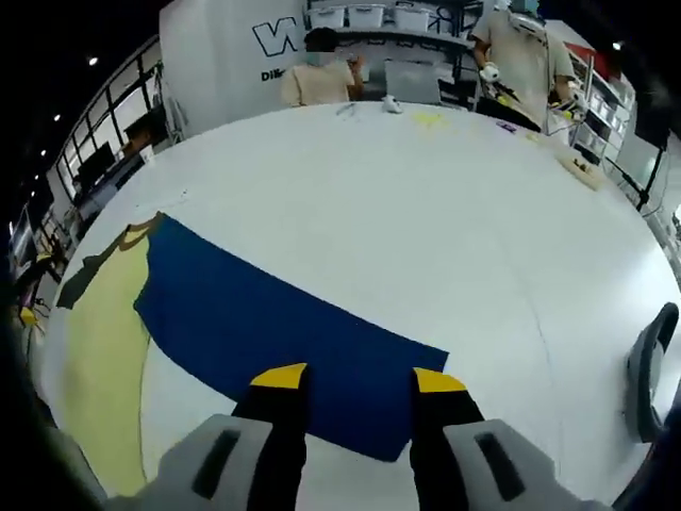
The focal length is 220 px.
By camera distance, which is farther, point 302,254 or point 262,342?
point 302,254

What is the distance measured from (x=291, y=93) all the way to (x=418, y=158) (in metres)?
1.19

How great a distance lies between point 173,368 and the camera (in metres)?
0.14

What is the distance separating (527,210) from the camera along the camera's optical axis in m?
0.25

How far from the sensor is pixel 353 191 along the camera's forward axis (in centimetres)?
27.9

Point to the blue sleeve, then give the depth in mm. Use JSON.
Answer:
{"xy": [277, 341], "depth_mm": 159}

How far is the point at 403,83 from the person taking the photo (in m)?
1.25

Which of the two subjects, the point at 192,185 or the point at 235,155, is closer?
the point at 192,185

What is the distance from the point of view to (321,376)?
143 mm

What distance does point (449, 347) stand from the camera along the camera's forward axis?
151mm

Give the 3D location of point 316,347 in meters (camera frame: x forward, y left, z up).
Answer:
(0.156, 0.026, -0.059)

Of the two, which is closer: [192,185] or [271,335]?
[271,335]

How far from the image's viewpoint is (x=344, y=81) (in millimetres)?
1111

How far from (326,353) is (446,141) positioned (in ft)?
1.55

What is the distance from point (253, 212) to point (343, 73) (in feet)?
4.88

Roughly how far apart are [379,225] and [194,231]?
249 mm

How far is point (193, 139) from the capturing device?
2.140ft

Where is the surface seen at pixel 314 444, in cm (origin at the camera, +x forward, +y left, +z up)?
(11.3, 2.5, -11.7)
